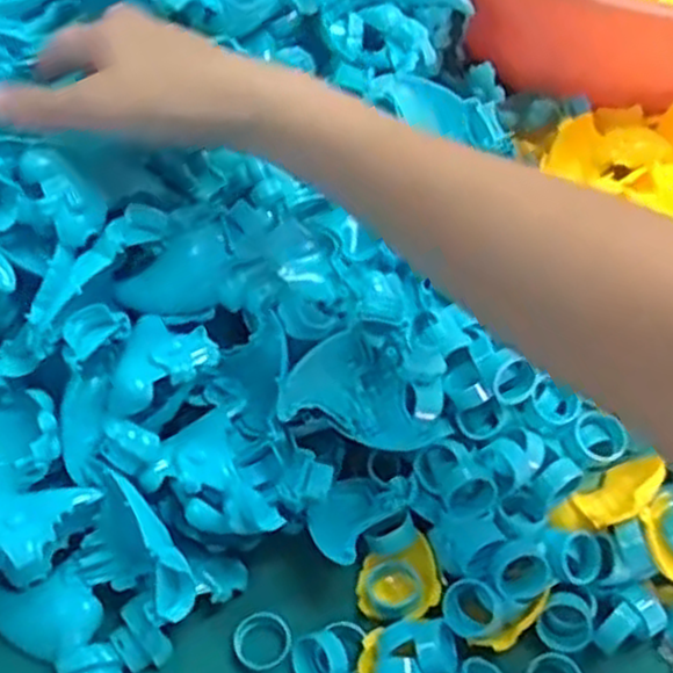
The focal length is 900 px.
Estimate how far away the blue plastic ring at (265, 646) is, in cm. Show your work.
Edge pixels: (261, 611), (261, 672)
Actual span ~ 2.8 cm
Span in pixels = 672 - 611 = 61 px
Depth = focal length * actual span / span in pixels = 900 * 2.8 / 61 = 41.3 cm
